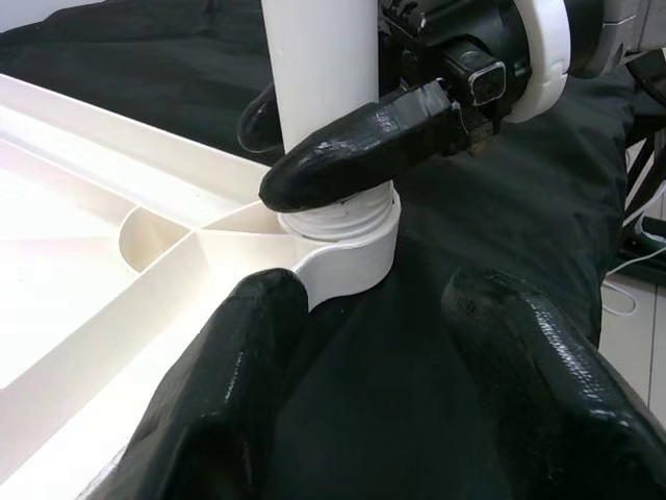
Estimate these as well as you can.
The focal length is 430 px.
**distance pixel x=288, y=96 and pixel x=424, y=224
(Unit: inches)**
5.1 inches

**Which one is farther, camera-wise: pixel x=288, y=96 or pixel x=619, y=179?**
Pixel x=619, y=179

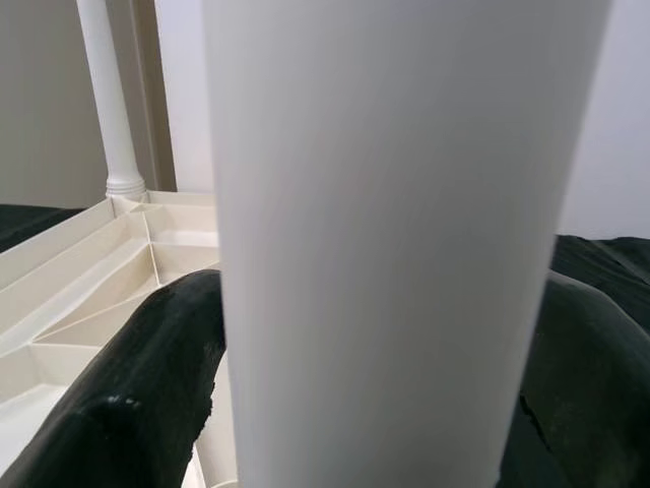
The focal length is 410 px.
**distance pixel x=566, y=394 and pixel x=580, y=452
(Unit: inches)**
0.3 inches

**Which one is farther, camera-wise: pixel x=186, y=380 or pixel x=148, y=215?**
Pixel x=148, y=215

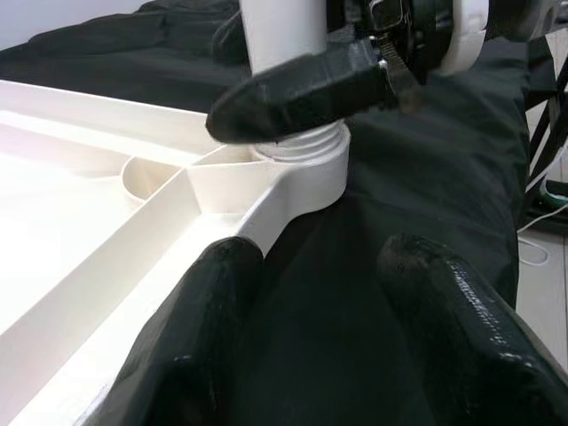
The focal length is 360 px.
**distance pixel x=322, y=84 and pixel x=259, y=39
(Unit: inches)**
1.9 inches

**Which one is farther, camera-wise: pixel x=336, y=78 or pixel x=231, y=166?**
Pixel x=231, y=166

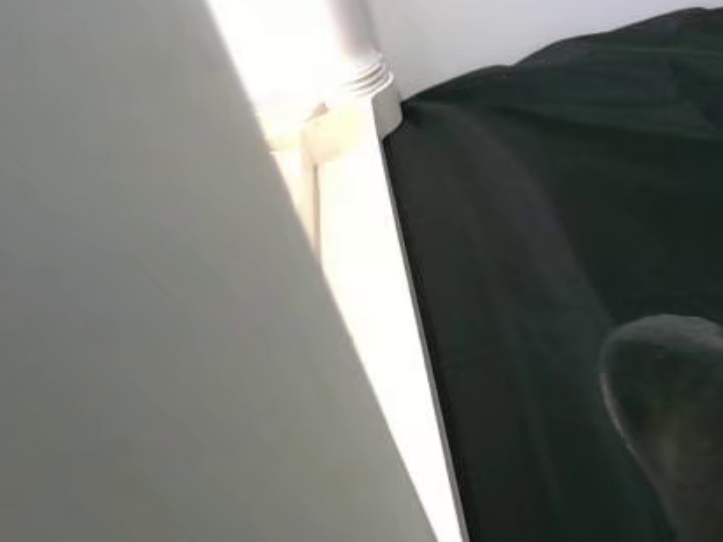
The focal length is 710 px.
**distance pixel x=104, y=9 and pixel x=88, y=241
(Unit: inches)**
1.8 inches

